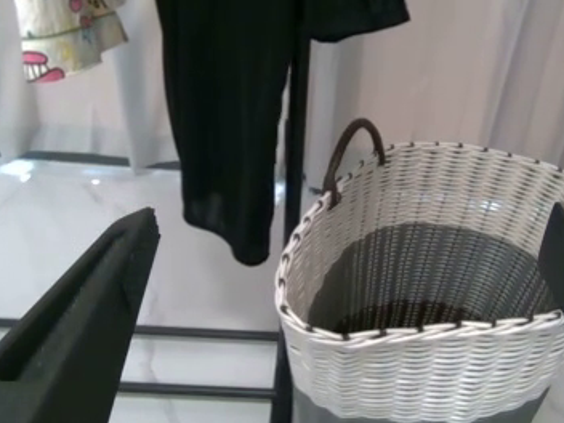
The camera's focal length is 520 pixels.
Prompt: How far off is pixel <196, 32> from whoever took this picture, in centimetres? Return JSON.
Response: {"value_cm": 61.5}

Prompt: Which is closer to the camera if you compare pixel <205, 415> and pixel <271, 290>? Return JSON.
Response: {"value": "pixel <205, 415>"}

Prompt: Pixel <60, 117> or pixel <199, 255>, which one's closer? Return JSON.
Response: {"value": "pixel <199, 255>"}

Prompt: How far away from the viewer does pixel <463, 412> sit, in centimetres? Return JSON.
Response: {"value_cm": 53.9}

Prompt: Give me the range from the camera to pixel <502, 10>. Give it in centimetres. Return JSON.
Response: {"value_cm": 129.4}

